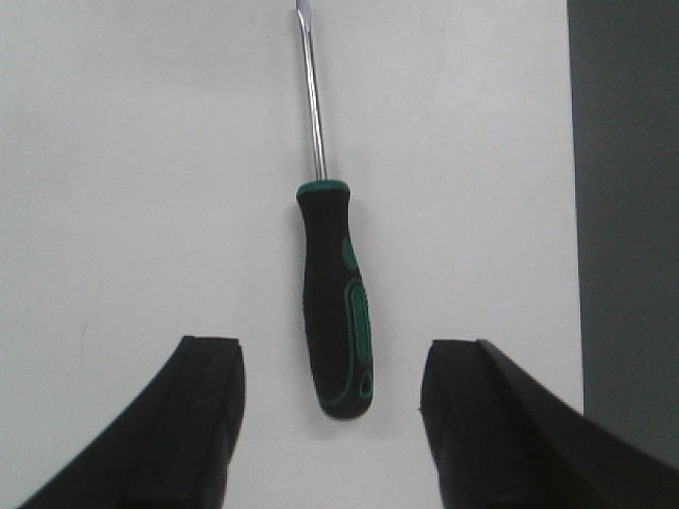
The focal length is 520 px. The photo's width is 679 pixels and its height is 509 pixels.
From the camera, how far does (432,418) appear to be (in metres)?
0.10

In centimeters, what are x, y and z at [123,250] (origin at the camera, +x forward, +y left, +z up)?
(27.3, 11.1, -0.7)

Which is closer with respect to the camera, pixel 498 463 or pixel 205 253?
pixel 498 463

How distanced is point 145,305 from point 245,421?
7.8 cm

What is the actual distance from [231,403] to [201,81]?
223mm

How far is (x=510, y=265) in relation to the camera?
0.916 feet

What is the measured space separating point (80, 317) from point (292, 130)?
14.5cm

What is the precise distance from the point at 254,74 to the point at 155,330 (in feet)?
0.47

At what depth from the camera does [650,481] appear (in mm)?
65

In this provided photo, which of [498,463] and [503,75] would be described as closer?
[498,463]

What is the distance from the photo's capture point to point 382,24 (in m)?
0.29

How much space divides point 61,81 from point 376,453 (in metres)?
0.26

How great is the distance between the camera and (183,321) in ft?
0.89

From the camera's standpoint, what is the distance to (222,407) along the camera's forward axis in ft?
0.30

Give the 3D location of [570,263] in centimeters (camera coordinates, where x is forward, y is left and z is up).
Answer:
(28.0, -12.2, -1.4)

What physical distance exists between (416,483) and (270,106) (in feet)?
0.69

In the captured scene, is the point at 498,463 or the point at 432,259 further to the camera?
the point at 432,259

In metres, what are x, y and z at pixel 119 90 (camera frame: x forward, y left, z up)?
(0.280, 0.116, 0.078)

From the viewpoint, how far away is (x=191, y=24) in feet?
0.93

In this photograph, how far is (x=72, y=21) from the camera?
0.28 metres

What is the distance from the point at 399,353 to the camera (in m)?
0.27
